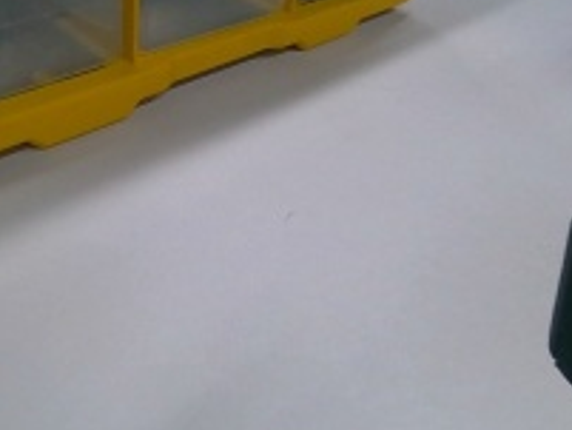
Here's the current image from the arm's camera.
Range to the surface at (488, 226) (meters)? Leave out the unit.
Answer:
0.294
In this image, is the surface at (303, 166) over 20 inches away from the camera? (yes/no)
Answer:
no
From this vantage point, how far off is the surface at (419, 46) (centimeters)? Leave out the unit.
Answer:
43.5
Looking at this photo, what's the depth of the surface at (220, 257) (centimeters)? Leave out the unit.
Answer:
24.5
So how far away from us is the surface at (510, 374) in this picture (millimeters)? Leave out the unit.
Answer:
230
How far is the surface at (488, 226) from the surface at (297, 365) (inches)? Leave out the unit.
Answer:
5.0
